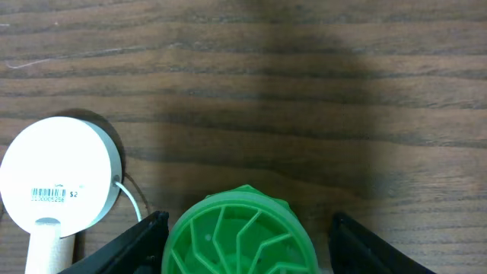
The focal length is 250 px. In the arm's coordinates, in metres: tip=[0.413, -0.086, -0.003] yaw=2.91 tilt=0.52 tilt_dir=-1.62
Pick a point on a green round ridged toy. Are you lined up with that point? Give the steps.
Green round ridged toy: at (239, 235)
Going straight down, the gripper lands at: (242, 225)
Error right in the image ≈ 0.001 m
Error up in the image ≈ 0.001 m
Image right, in the arm's axes = (cos(yaw), sin(yaw)) = (cos(2.91), sin(2.91)) = (-0.973, 0.230)
Image up, in the arm's axes = (-sin(yaw), cos(yaw)) = (-0.230, -0.973)
Move = error right × image right + error up × image up = 0.001 × (-0.973, 0.230) + 0.001 × (-0.230, -0.973) = (-0.001, -0.001) m
New position = tip + move = (0.413, -0.086) + (-0.001, -0.001) = (0.412, -0.087) m
Distance to move = √((-0.001)² + (-0.001)²) = 0.001 m
Lined up (within 0.02 m)? 0.001 < 0.02, so yes
